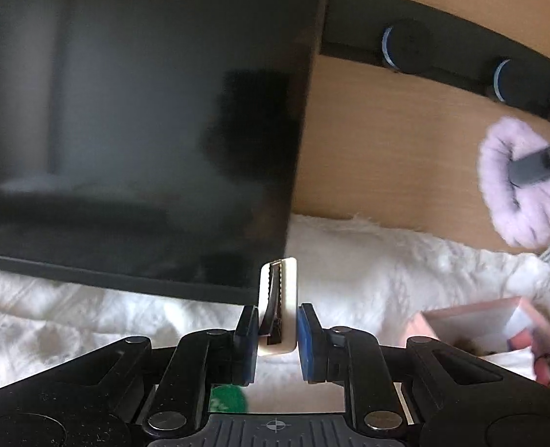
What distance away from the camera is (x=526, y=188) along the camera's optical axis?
170mm

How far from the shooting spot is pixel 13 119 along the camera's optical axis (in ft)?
0.79

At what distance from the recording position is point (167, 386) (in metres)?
0.07

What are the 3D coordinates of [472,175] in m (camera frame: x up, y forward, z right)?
(0.065, 0.439, 0.266)

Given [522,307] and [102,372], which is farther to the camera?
[522,307]

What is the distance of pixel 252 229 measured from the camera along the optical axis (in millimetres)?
290

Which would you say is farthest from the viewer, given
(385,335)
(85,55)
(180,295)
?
(385,335)

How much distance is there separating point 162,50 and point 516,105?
1.287ft

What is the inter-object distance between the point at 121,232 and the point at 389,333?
0.31 m

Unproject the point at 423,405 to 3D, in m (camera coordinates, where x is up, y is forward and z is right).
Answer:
(-0.041, 0.070, 0.034)

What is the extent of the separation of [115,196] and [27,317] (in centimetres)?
16.6

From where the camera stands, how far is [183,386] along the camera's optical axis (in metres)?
0.07

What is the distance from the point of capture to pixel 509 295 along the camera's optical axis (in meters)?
0.49

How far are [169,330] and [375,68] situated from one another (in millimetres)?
355

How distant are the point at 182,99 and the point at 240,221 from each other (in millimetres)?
104

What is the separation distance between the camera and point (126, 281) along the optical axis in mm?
301

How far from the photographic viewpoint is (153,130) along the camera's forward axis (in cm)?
25.8

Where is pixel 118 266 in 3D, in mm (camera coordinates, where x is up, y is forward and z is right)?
(-37, 296, -136)

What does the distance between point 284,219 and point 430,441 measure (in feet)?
0.80

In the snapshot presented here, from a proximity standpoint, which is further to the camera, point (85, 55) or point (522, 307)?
point (522, 307)

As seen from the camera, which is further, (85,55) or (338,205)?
(338,205)

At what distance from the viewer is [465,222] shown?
1.546 ft

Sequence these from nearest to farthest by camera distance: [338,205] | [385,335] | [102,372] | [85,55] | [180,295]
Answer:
1. [102,372]
2. [85,55]
3. [180,295]
4. [385,335]
5. [338,205]
